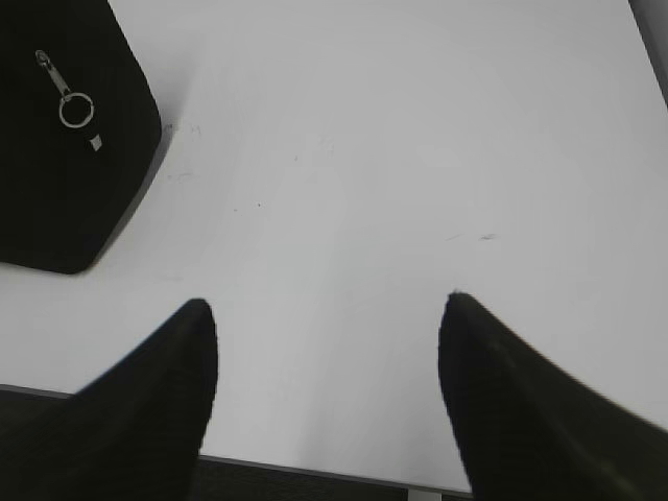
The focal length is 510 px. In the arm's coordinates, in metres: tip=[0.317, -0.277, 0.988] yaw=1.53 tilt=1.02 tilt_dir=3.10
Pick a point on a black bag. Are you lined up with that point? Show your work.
Black bag: at (81, 130)
Spot straight below the gripper: (326, 488)
Offset right in the image ~ -0.159 m
Offset up in the image ~ 0.204 m
Image right, in the arm's axes = (cos(yaw), sin(yaw)) = (cos(1.53), sin(1.53)) = (0.041, 0.999)
Image up, in the arm's axes = (-sin(yaw), cos(yaw)) = (-0.999, 0.041)
Move = offset right * image right + offset up * image up = -0.159 * (0.041, 0.999) + 0.204 * (-0.999, 0.041) = (-0.210, -0.150) m
Target = tip + move = (0.317, -0.277) + (-0.210, -0.150) = (0.107, -0.427) m
Length of the move = sqrt((-0.210)**2 + (-0.150)**2) = 0.258 m
Lined up (within 0.02 m)? 0.258 >= 0.02, so no
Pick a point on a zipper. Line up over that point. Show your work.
Zipper: at (68, 96)
Spot straight below the gripper: (326, 488)
Offset right in the image ~ -0.159 m
Offset up in the image ~ 0.208 m
Image right, in the arm's axes = (cos(yaw), sin(yaw)) = (cos(1.53), sin(1.53)) = (0.041, 0.999)
Image up, in the arm's axes = (-sin(yaw), cos(yaw)) = (-0.999, 0.041)
Move = offset right * image right + offset up * image up = -0.159 * (0.041, 0.999) + 0.208 * (-0.999, 0.041) = (-0.214, -0.150) m
Target = tip + move = (0.317, -0.277) + (-0.214, -0.150) = (0.103, -0.427) m
Length of the move = sqrt((-0.214)**2 + (-0.150)**2) = 0.261 m
Lined up before the move (within 0.02 m)? 0.261 >= 0.02, so no
